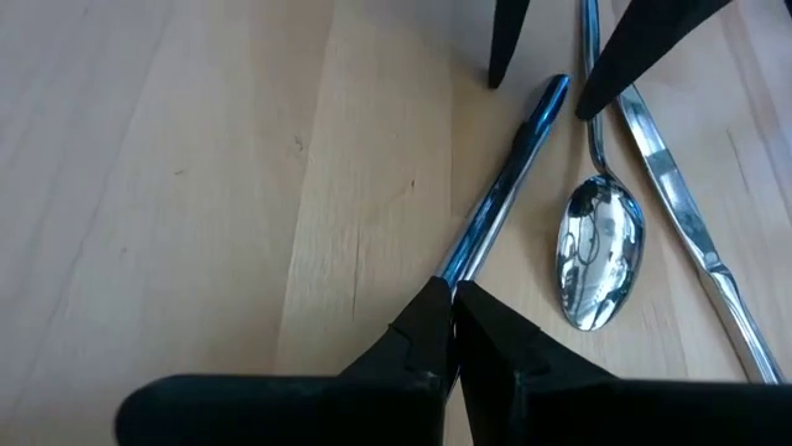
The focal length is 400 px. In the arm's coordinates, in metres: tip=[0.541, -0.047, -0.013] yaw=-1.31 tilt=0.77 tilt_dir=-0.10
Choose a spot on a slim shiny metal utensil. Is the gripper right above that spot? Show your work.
Slim shiny metal utensil: at (755, 354)
Going straight down, the gripper lands at: (431, 299)
Gap right in the picture ≈ 0.124 m
Gap up in the picture ≈ -0.013 m
Picture right, in the arm's axes = (cos(yaw), sin(yaw)) = (cos(-1.31), sin(-1.31)) = (0.258, -0.966)
Picture up, in the arm's axes = (-sin(yaw), cos(yaw)) = (0.966, 0.258)
Move = gap right · picture right + gap up · picture up = 0.124 · (0.258, -0.966) + (-0.013) · (0.966, 0.258) = (0.019, -0.123) m
Goal = tip + move = (0.541, -0.047) + (0.019, -0.123) = (0.560, -0.170) m
Distance to move = √(0.019² + (-0.123)²) = 0.124 m
Lined up (within 0.02 m)? 0.124 ≥ 0.02, so no
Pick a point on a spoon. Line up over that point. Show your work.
Spoon: at (600, 234)
Going straight down, the gripper lands at: (431, 299)
Gap right in the picture ≈ 0.052 m
Gap up in the picture ≈ 0.020 m
Picture right, in the arm's axes = (cos(yaw), sin(yaw)) = (cos(-1.31), sin(-1.31)) = (0.258, -0.966)
Picture up, in the arm's axes = (-sin(yaw), cos(yaw)) = (0.966, 0.258)
Move = gap right · picture right + gap up · picture up = 0.052 · (0.258, -0.966) + 0.020 · (0.966, 0.258) = (0.033, -0.045) m
Goal = tip + move = (0.541, -0.047) + (0.033, -0.045) = (0.574, -0.092) m
Distance to move = √(0.033² + (-0.045)²) = 0.056 m
Already lined up (within 0.02 m)? 0.056 ≥ 0.02, so no
